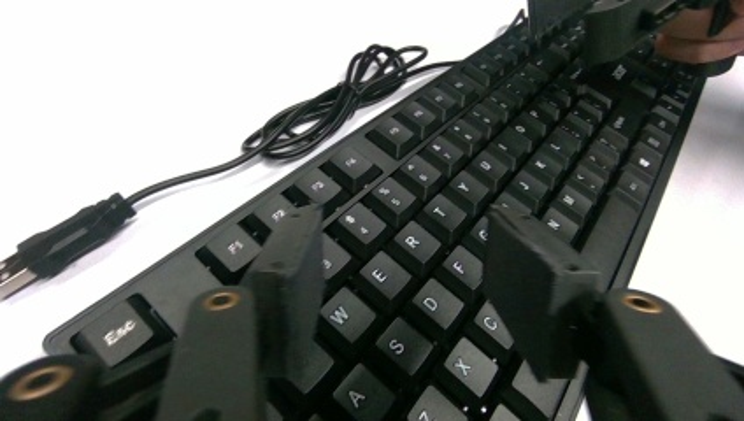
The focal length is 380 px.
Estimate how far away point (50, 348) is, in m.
0.10
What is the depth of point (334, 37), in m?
0.25
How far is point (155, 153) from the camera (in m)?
0.17
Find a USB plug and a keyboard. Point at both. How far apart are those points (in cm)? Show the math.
USB plug: at (58, 246), depth ~ 12.5 cm
Keyboard: at (537, 135), depth ~ 19.0 cm
Gap across the image ~ 19.4 cm
Depth gap = 19.0 - 12.5 = 6.5 cm
Distance = sqrt(gap across the image**2 + depth gap**2) = sqrt(19.4**2 + 6.5**2) = 20.5 cm
